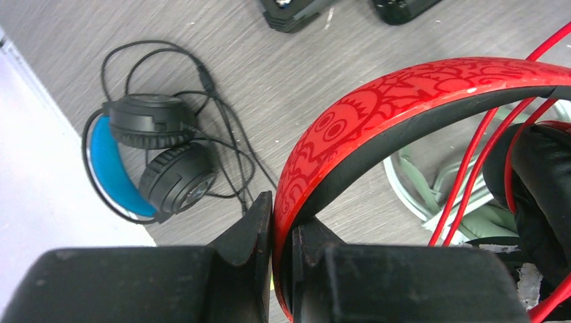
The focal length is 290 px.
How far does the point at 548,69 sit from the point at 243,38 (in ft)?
1.078

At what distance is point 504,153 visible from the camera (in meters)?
0.139

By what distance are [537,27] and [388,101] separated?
309mm

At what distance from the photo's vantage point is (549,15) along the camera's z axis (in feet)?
0.909

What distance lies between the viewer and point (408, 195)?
335 millimetres

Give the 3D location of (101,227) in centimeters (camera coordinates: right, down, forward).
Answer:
(-33.3, 11.7, 52.2)

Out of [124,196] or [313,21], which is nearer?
[313,21]

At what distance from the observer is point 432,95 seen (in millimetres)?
84

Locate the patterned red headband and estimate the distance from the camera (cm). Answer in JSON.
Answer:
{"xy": [404, 94], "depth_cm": 9.0}

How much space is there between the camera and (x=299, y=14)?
0.943 feet

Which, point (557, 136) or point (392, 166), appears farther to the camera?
point (392, 166)

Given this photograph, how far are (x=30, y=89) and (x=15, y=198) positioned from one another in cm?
19.4

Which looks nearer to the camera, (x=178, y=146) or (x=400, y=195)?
(x=400, y=195)

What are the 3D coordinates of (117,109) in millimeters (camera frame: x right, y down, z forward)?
(-193, -62, 332)

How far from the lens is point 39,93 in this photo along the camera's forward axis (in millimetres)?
491

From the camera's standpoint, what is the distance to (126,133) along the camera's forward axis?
0.329 metres

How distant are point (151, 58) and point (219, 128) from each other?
136mm

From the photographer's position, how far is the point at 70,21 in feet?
1.388
